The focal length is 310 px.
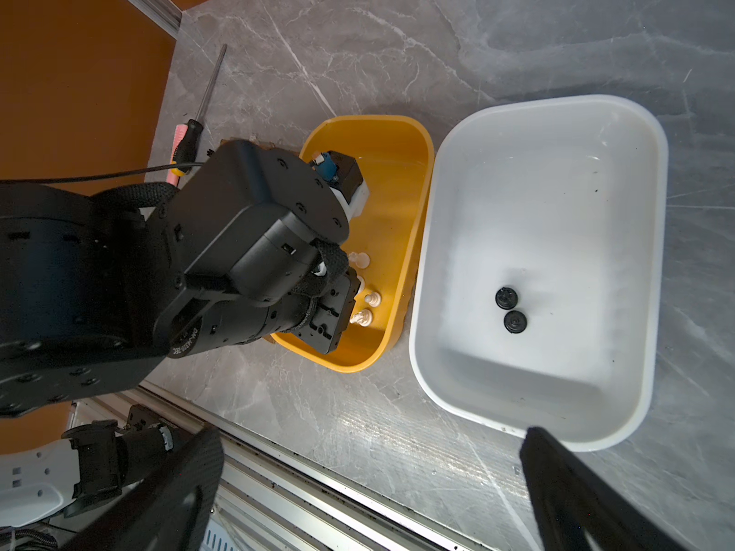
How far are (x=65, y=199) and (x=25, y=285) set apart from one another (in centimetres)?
4.5

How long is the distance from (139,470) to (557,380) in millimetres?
532

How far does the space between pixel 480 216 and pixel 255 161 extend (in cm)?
24.8

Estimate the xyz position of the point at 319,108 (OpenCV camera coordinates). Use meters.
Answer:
(-0.069, -0.227, 0.444)

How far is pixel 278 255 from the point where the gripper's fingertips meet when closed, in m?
0.085

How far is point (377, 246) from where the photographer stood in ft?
1.208

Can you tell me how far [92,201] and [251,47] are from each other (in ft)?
1.722

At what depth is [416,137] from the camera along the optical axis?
31.2cm

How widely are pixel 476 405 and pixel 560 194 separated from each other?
0.648ft

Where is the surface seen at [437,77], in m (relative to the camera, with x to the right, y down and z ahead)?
(0.084, -0.223, 0.366)

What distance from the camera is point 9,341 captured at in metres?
0.102

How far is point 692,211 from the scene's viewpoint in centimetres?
24.7

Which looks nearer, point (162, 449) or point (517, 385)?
point (517, 385)

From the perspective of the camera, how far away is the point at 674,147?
25.7 cm

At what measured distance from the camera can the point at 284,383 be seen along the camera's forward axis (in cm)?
40.7

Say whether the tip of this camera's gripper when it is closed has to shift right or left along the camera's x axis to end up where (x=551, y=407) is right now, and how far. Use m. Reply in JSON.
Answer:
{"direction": "right", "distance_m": 0.156}

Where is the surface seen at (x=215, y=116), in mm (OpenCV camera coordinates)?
(-273, -268, 552)

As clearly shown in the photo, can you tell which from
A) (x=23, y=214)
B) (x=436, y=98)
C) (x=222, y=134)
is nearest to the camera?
(x=23, y=214)

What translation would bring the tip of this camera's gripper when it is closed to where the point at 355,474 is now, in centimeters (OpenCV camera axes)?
(-1.3, 15.7, 25.1)

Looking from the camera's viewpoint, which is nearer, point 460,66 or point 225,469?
point 460,66

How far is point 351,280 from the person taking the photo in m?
0.246

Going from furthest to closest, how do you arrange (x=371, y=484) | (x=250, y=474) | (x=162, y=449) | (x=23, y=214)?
(x=162, y=449) > (x=250, y=474) > (x=371, y=484) > (x=23, y=214)

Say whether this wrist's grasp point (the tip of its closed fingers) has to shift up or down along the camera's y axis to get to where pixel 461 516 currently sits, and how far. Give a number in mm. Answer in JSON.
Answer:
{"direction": "down", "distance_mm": 163}

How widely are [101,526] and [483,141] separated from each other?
32.9cm

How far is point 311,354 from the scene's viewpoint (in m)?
0.315

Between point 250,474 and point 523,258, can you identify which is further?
point 250,474

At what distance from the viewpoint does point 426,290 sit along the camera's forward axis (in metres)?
0.282
